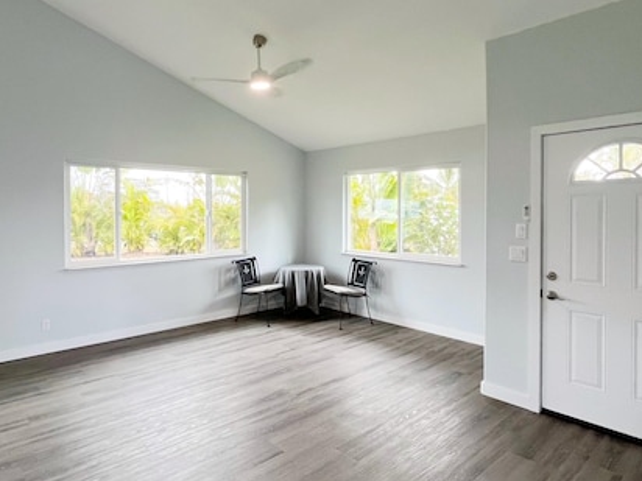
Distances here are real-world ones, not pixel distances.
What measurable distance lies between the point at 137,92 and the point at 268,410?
151 inches

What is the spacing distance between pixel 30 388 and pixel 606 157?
15.7 feet

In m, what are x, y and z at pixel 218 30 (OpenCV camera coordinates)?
(-1.01, -2.06, 3.94)

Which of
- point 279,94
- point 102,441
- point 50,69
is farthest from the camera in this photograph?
point 279,94

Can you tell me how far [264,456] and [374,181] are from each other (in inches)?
163

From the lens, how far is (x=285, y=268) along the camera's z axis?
6140 millimetres

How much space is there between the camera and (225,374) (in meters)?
3.91

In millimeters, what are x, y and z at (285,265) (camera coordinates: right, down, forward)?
(-581, 369, 6658)

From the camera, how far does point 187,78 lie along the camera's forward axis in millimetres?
5028

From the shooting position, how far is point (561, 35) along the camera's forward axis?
10.2 feet

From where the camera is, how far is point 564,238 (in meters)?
3.25

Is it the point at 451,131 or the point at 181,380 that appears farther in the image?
the point at 451,131

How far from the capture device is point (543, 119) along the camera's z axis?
3259 mm

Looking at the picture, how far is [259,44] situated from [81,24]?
2077mm

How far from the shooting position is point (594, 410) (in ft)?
10.5

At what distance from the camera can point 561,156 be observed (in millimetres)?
3217

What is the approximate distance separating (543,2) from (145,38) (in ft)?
12.3

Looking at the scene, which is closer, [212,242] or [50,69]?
[50,69]

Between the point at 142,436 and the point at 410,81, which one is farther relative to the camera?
the point at 410,81

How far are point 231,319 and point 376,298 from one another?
6.62 ft

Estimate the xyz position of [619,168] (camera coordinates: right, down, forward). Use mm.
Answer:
(1985, -496, 3012)

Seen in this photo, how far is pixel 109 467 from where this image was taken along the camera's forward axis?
249 centimetres

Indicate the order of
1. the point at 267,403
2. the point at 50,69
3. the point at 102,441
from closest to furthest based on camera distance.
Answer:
the point at 102,441 < the point at 267,403 < the point at 50,69
